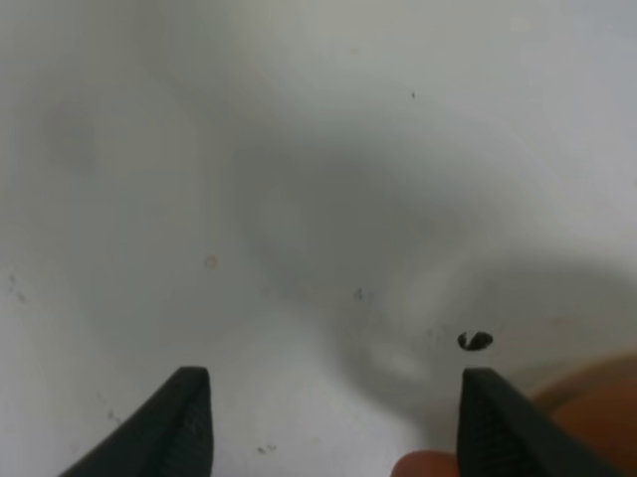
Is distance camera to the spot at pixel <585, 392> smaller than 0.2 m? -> Yes
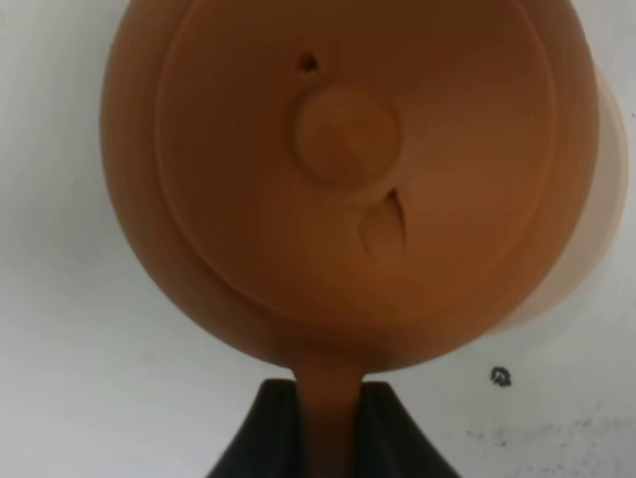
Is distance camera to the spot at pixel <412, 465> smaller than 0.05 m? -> No
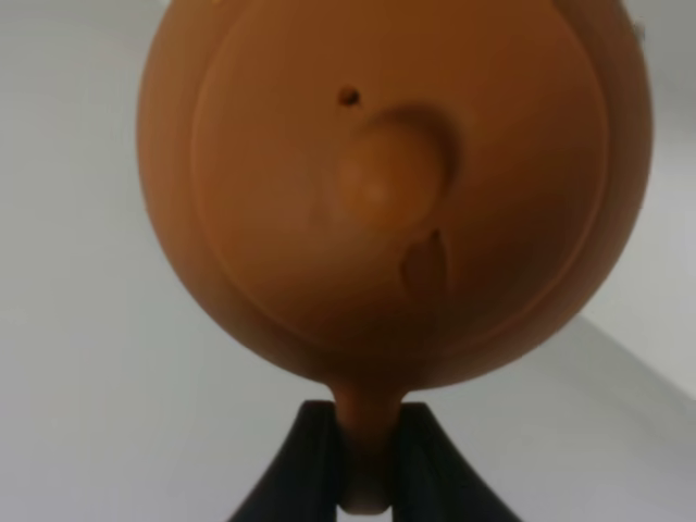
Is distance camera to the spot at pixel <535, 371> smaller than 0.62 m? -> Yes
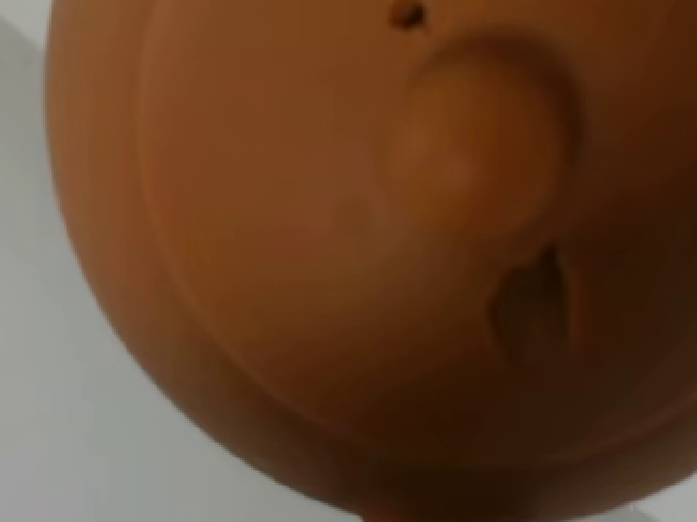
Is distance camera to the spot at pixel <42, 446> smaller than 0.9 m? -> Yes
